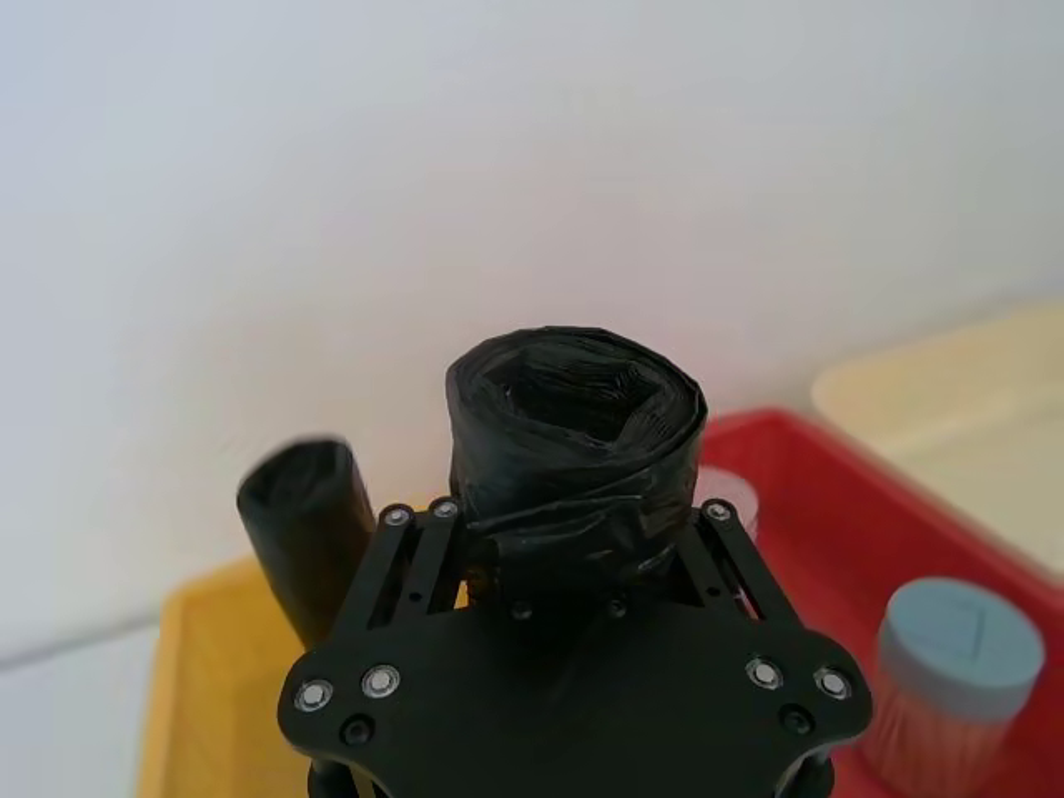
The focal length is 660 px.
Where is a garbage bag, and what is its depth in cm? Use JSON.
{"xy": [534, 486], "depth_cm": 11.9}
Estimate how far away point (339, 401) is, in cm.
34.7
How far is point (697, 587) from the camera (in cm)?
13.1
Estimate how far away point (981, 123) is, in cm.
46.5
